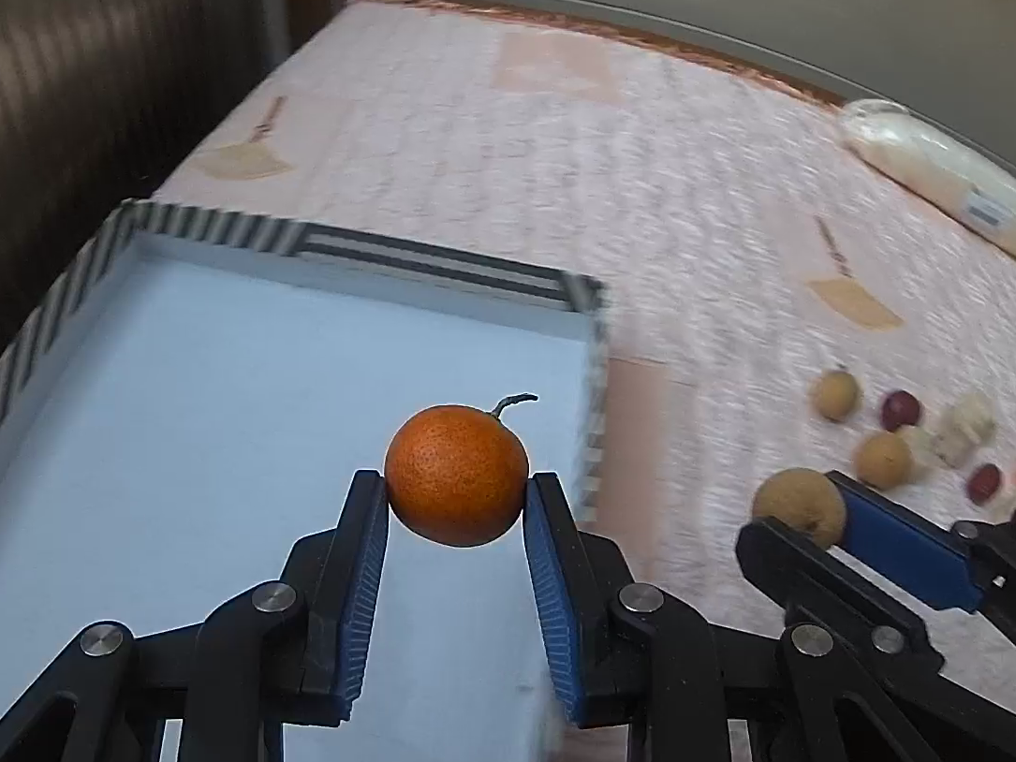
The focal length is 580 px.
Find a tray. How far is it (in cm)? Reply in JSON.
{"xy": [103, 268], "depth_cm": 22.9}
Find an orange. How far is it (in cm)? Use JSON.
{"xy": [457, 474], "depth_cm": 11.2}
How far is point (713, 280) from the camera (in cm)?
28.4
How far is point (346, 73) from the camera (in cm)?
40.4
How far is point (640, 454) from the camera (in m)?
0.216
